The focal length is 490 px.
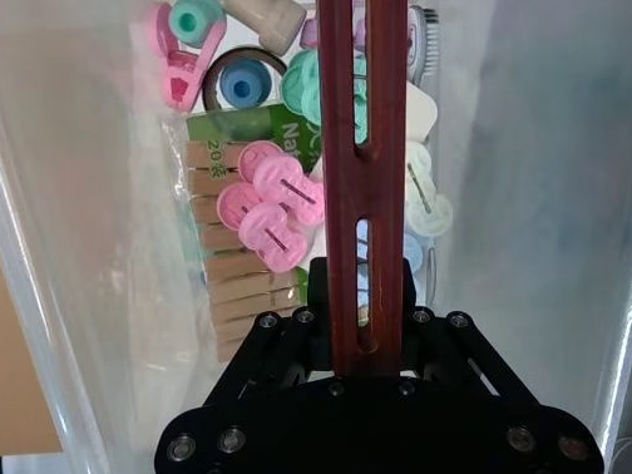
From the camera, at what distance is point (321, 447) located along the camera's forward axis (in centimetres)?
11.0

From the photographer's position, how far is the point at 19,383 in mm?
488

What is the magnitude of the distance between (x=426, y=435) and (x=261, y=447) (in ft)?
0.122

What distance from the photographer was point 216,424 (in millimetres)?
116

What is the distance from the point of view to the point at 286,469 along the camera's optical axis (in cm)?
10.6

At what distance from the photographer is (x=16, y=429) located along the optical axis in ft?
1.651

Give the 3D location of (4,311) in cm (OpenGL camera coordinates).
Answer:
(-29.1, -7.0, -46.3)

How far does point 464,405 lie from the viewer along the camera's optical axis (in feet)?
0.387

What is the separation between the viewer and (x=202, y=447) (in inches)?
4.35

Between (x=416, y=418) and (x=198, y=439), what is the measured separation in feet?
0.164

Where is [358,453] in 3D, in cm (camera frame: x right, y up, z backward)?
(0.9, -4.7, -10.8)

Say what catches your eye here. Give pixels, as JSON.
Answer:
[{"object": "wooden bar handle", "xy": [359, 84]}]

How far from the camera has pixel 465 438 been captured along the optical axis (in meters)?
0.111
